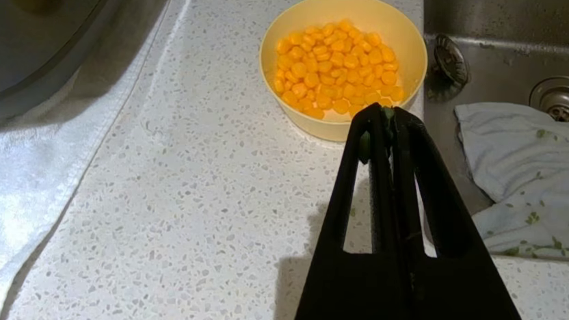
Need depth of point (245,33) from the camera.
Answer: From the viewpoint of this photo, point (245,33) is 41.5 cm away.
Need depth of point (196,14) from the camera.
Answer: From the viewpoint of this photo, point (196,14) is 43.1 cm away.
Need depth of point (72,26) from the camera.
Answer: From the viewpoint of this photo, point (72,26) is 31.4 cm away.
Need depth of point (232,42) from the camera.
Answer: From the viewpoint of this photo, point (232,42) is 41.2 cm away.
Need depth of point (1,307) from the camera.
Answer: From the viewpoint of this photo, point (1,307) is 33.0 cm away.
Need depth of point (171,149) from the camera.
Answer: From the viewpoint of this photo, point (171,149) is 37.3 cm away.
